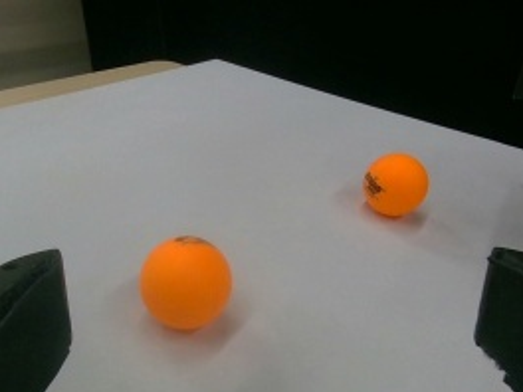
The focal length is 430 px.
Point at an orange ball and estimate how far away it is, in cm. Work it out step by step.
Position in the image: (185, 272)
Endpoints: (186, 236), (186, 329)
Size in pixels = 329 - 236 = 93 px
Real size ≈ 3.9 cm
Depth = focal length · real size / size in pixels = 430 · 3.9 / 93 = 18.0 cm
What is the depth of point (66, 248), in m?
0.232
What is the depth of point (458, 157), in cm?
37.8
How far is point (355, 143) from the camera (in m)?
0.383
